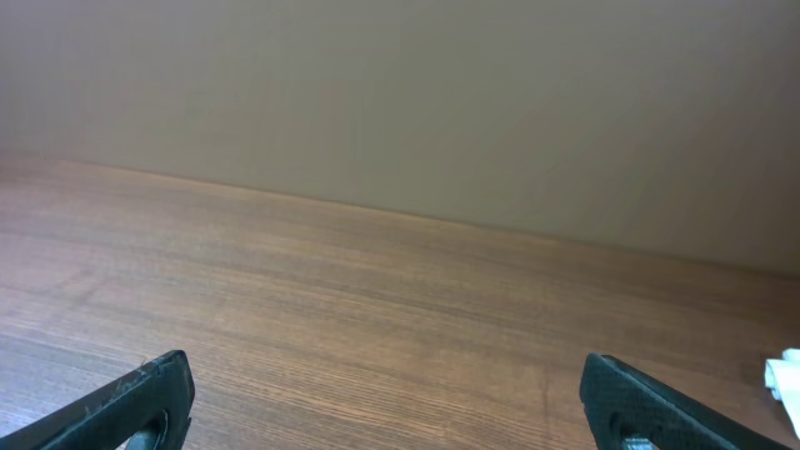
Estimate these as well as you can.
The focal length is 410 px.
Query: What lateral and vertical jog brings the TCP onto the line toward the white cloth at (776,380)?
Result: Right 0.333 meters, down 0.201 meters.
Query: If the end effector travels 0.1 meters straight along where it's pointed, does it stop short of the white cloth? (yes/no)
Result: Yes.
